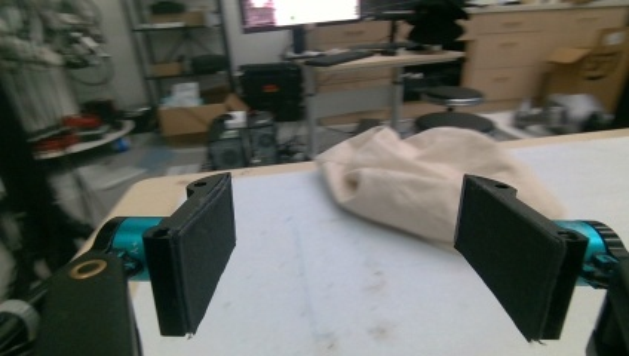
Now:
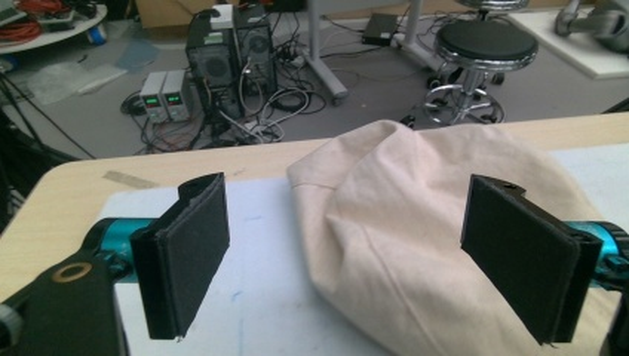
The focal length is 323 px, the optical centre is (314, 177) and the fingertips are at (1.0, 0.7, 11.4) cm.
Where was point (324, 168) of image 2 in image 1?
[339, 154]
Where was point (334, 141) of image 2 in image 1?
[345, 142]
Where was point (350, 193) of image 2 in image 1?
[359, 160]
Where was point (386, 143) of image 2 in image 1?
[379, 134]
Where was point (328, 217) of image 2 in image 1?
[346, 174]
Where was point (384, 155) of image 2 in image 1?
[379, 139]
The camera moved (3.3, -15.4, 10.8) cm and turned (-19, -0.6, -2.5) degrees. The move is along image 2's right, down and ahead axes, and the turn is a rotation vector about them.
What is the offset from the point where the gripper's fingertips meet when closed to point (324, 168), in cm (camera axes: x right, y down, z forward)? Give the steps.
Match in image 1: (339, 154)
Lens distortion: small
Corrected for the turn = (339, 154) rotated by (19, 0.6, 2.5) degrees = (348, 41)
Parallax in y = 41 − 168 = -127 px
Pixels from centre = 41 − 177 = -136 px
Depth = (focal length × move down − pixels from centre × move ahead) / parallax = (323 × (-15.4) − (-136) × 10.8) / (-127) = (-4974.2 − (-1468.8)) / (-127) = -3505.4 / (-127) = 27.6 cm
Right of the camera = (x − centre x) × depth / focal length = (324 − 314) × 27.6 / 323 = 0.9 cm
Down from the camera = (y − centre y) × depth / focal length = (168 − 177) × 27.6 / 323 = -0.8 cm
Offset = (right, down, depth) − fingertips = (0.9, -0.8, 27.6) − (1.0, 0.7, 11.4) = (-0.1, -1.5, 16.2) cm
Between the fingers? no
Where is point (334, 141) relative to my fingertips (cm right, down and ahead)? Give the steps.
Match in image 1: (345, 142)
Lens distortion: small
Corrected for the turn = (345, 142) rotated by (19, 0.6, 2.5) degrees = (356, 27)
Parallax in y = 27 − 141 = -114 px
Pixels from centre = 27 − 177 = -150 px
Depth = (focal length × move down − pixels from centre × move ahead) / parallax = (323 × (-15.4) − (-150) × 10.8) / (-114) = (-4974.2 − (-1620)) / (-114) = -3354.2 / (-114) = 29.4 cm
Right of the camera = (x − centre x) × depth / focal length = (334 − 314) × 29.4 / 323 = 1.8 cm
Down from the camera = (y − centre y) × depth / focal length = (141 − 177) × 29.4 / 323 = -3.3 cm
Offset = (right, down, depth) − fingertips = (1.8, -3.3, 29.4) − (1.0, 0.7, 11.4) = (0.8, -4.0, 18.0) cm
Between the fingers? no
